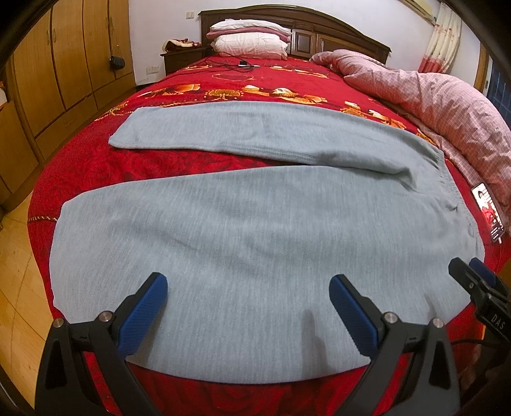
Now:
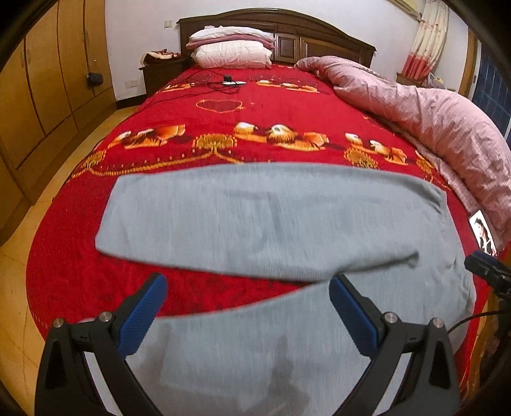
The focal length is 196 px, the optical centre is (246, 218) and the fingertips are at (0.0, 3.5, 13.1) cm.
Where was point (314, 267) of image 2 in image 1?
[297, 151]
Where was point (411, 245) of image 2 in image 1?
[402, 163]
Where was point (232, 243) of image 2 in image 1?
[225, 136]
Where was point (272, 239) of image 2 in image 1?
[261, 135]
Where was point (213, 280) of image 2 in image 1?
[204, 156]
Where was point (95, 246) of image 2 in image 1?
[107, 144]
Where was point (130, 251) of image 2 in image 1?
[138, 144]
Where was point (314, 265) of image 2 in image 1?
[297, 150]
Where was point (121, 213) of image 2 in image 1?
[136, 125]
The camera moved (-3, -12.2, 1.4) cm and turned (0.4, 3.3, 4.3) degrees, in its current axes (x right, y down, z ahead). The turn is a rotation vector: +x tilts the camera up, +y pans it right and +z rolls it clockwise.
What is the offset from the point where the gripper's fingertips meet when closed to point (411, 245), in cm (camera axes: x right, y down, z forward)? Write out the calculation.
Match in image 1: (402, 163)
Lens distortion: too large to triangulate
Depth ≈ 18.4 cm
Right of the camera ≈ 21.2 cm
Down from the camera ≈ 3.5 cm
From the fingertips = (right, down, depth) − fingertips = (21.2, 3.5, 18.4) − (0.0, 3.5, 13.1) = (21.2, 0.0, 5.3) cm
If I closed now, would that point be between the fingertips? no
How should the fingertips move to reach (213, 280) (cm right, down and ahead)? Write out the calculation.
Match in image 1: (204, 156)
Lens distortion: small
Corrected for the turn = (204, 156) rotated by (-0.4, -3.3, -4.3) degrees = (188, 160)
Disparity in y = 160 − 280 = -120 px
Pixels from centre = 160 − 218 = -58 px
Depth = (focal length × move down − pixels from centre × move ahead) / disparity = (196 × (-12.2) − (-58) × 1.4) / (-120) = (-2391.2 − (-81.2)) / (-120) = -2310 / (-120) = 19.2 cm
Right of the camera ≈ -3.4 cm
Down from the camera ≈ 6.4 cm
From the fingertips = (right, down, depth) − fingertips = (-3.4, 6.4, 19.2) − (0.0, 3.5, 13.1) = (-3.4, 2.9, 6.1) cm
If I closed now, would that point be between the fingertips? no
